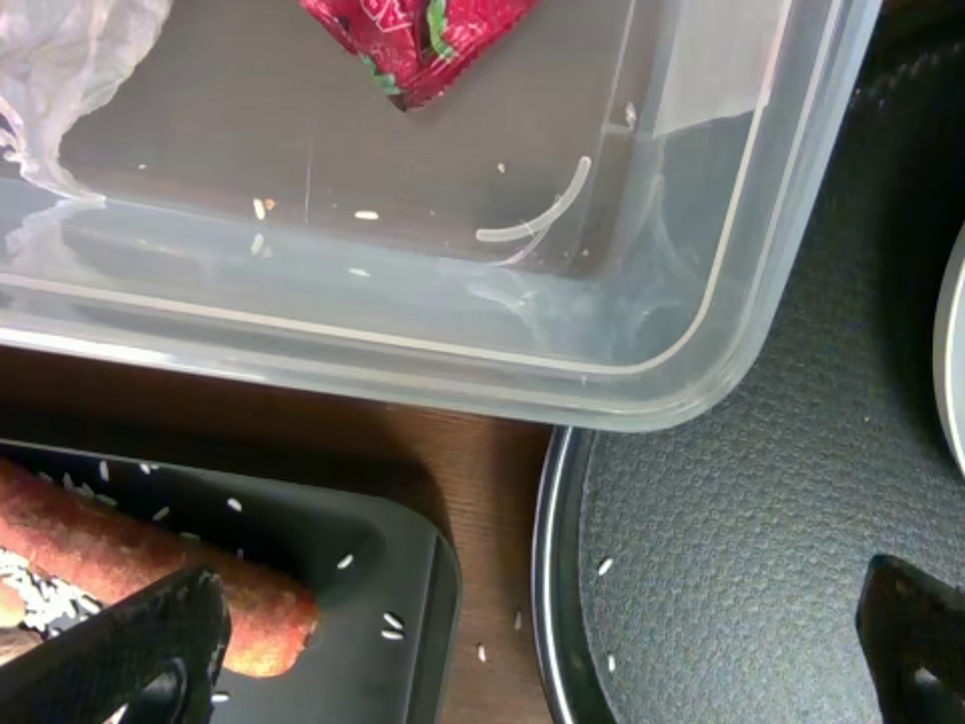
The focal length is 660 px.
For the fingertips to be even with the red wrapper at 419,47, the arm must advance 0.113 m.
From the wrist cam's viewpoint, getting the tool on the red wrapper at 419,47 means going up.
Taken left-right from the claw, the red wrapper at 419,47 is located 0.032 m to the left.
